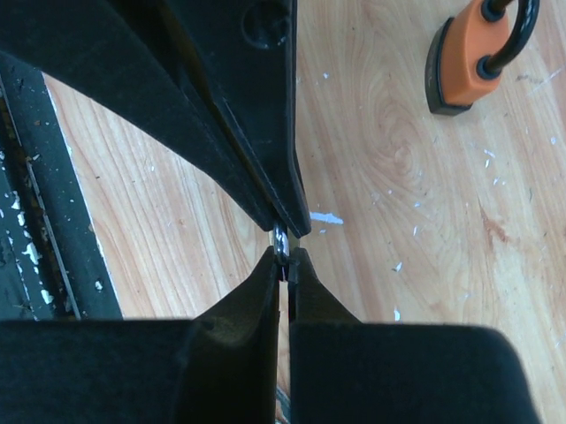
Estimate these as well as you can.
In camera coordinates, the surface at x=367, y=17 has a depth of 19.9 centimetres.
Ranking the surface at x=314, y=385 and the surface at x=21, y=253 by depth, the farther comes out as the surface at x=21, y=253.
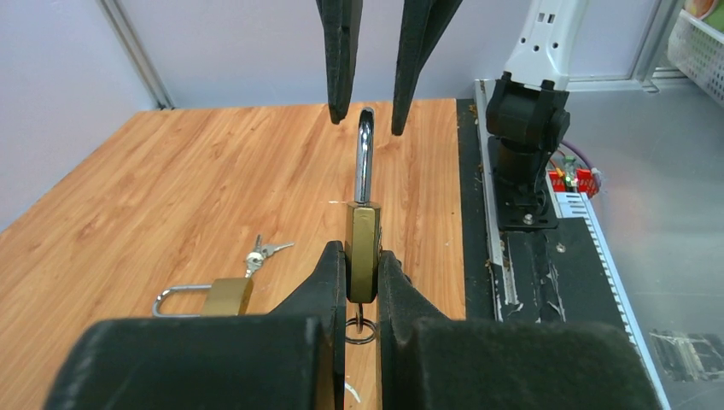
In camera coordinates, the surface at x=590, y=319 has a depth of 36.0 centimetres.
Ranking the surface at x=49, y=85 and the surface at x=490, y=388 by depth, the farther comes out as the surface at x=49, y=85.
